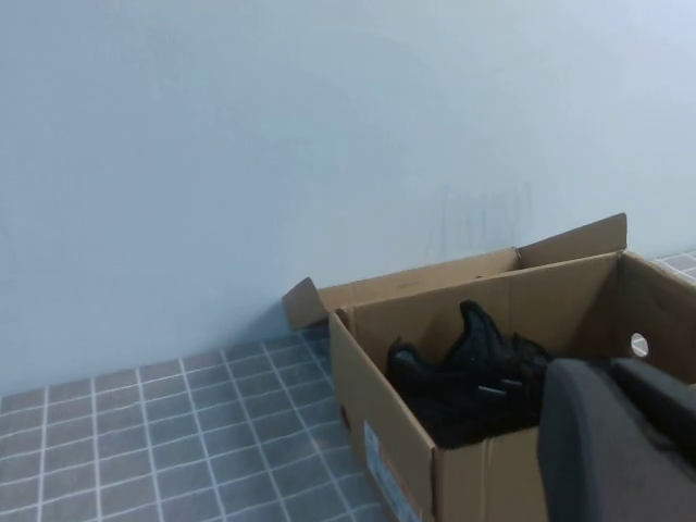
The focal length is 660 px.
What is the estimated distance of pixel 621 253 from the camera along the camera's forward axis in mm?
670

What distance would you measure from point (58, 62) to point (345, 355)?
37.3 centimetres

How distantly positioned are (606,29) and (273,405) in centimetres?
58.4

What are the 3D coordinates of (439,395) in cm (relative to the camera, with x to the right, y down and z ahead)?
(8.4, 10.6, 58.1)

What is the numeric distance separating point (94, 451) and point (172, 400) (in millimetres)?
97

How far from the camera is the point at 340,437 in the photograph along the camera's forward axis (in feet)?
2.078

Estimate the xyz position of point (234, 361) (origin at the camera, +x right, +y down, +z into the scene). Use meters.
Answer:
(-0.128, 0.101, 0.770)

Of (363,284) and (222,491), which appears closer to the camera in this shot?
(222,491)

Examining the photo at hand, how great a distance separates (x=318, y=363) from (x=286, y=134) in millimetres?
260

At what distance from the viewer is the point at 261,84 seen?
678 mm

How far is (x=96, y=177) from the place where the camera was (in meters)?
0.663

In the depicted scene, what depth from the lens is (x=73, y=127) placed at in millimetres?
636

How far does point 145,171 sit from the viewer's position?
0.677 meters

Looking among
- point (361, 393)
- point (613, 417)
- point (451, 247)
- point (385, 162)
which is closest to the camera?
point (613, 417)

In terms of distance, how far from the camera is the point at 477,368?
0.587 meters

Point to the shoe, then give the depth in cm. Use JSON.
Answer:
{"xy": [473, 375], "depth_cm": 58.3}

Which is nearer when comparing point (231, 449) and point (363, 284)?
point (231, 449)

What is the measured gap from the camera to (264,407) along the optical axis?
68.4 cm
